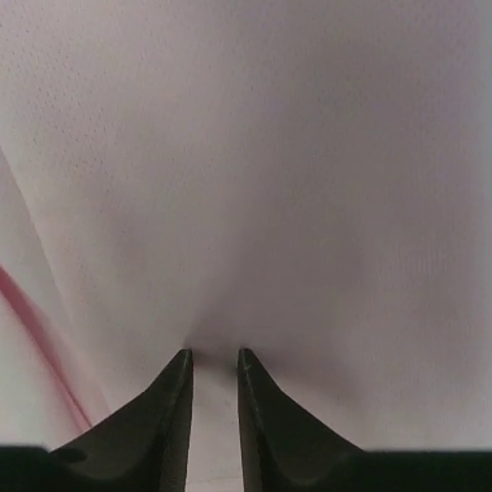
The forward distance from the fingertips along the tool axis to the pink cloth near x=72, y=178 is 1.9 centimetres.
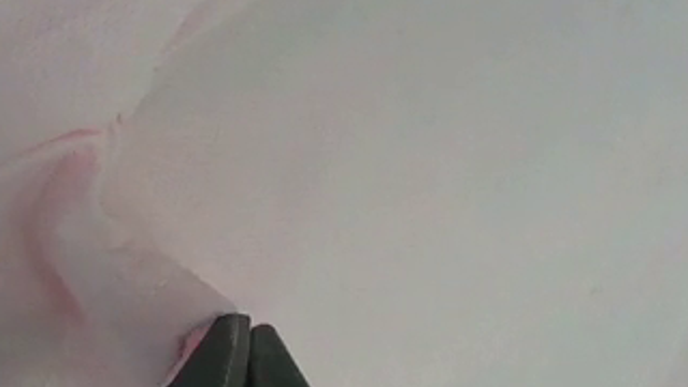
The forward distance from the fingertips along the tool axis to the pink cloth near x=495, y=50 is 7.3 centimetres.
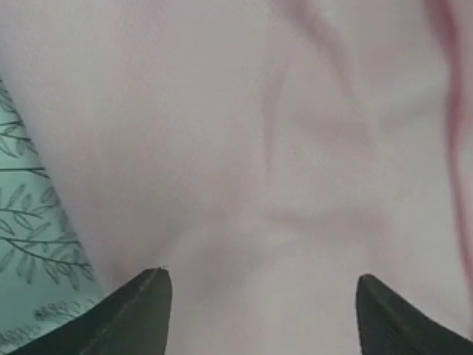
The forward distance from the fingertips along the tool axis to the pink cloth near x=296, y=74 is 6.9 centimetres.
